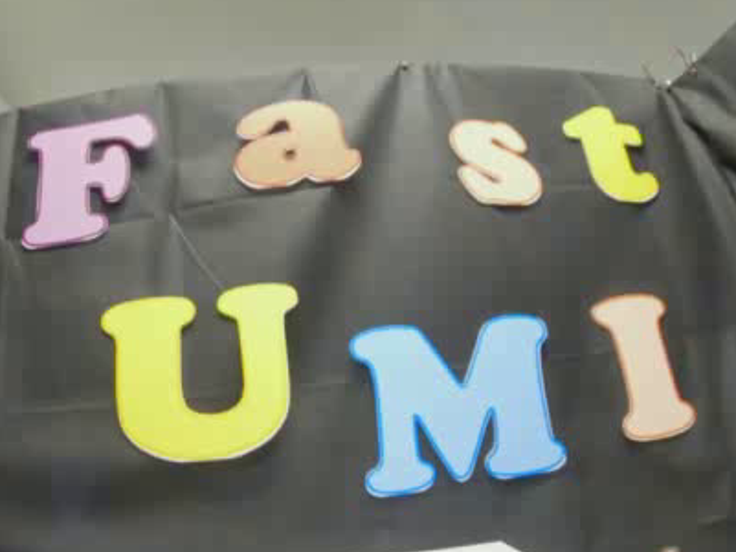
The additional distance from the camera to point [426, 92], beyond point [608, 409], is 30 cm.
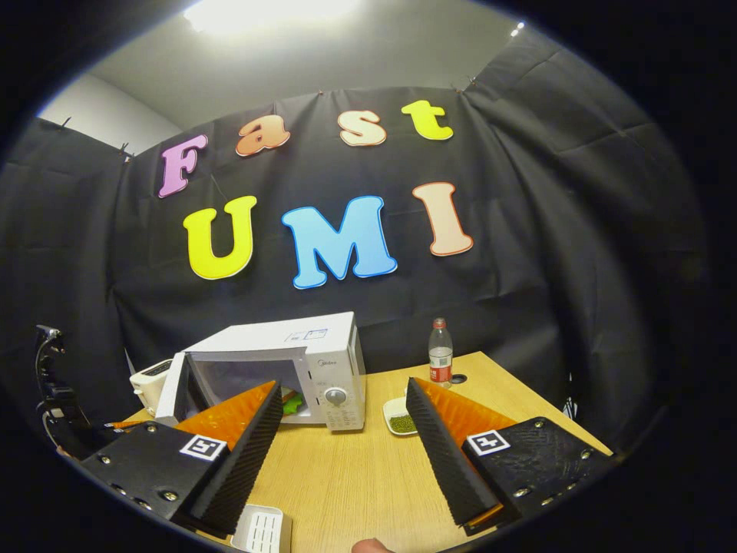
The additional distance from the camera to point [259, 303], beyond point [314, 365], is 37 cm.
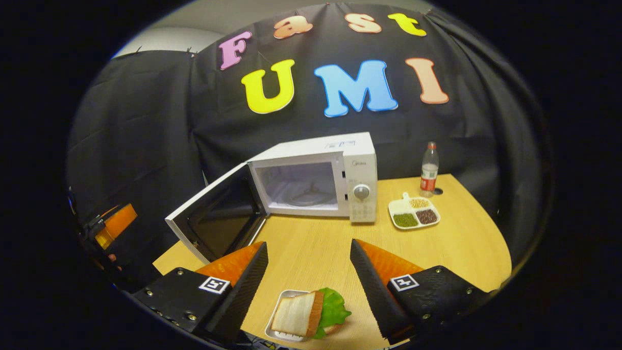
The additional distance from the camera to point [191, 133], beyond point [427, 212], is 51 cm.
